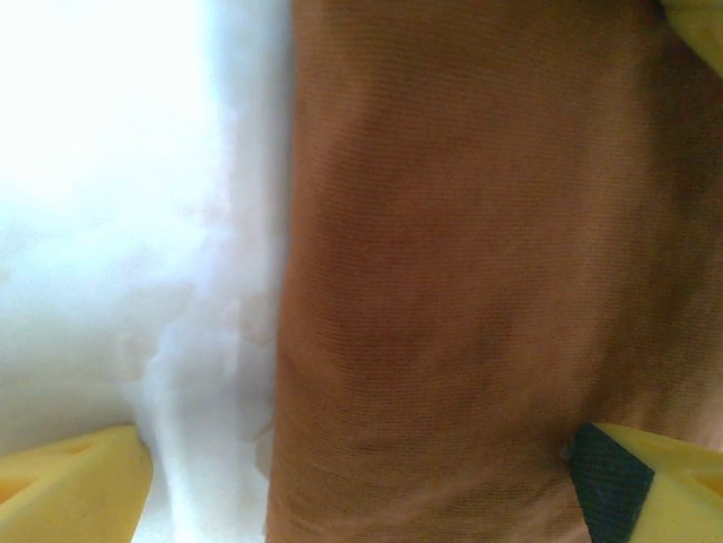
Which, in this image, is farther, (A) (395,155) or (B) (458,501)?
(B) (458,501)

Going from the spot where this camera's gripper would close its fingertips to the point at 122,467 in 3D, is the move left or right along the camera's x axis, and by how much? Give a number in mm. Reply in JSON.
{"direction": "left", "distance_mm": 46}

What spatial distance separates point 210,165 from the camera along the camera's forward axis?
7.8 cm

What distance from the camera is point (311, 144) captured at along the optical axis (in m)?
0.075

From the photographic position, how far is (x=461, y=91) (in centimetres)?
7.3

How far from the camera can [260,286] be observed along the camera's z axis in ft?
0.300

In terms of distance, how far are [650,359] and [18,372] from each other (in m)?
0.130

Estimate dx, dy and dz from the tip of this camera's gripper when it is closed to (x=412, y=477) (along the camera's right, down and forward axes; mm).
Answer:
(11, 9, 3)

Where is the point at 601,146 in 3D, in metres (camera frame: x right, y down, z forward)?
(0.046, -0.025, 0.085)

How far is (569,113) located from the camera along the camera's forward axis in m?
0.081

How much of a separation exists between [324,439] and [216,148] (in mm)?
60

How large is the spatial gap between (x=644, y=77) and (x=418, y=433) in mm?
83

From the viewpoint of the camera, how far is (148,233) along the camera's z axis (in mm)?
77

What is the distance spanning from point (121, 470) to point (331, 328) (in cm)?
4.8

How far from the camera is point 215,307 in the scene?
0.088 metres

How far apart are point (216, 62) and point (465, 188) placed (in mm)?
47

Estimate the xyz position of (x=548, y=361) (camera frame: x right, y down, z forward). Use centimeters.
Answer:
(4.1, 1.9, 9.7)

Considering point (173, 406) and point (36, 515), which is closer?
point (36, 515)

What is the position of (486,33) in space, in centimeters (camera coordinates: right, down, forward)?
(2.0, -3.9, 7.1)

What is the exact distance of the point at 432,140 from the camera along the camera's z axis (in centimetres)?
7.5

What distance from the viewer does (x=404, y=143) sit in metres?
0.073

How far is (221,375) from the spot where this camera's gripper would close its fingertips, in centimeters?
3.4

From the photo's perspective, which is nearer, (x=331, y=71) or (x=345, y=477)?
(x=331, y=71)

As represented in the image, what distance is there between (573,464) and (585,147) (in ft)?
0.216
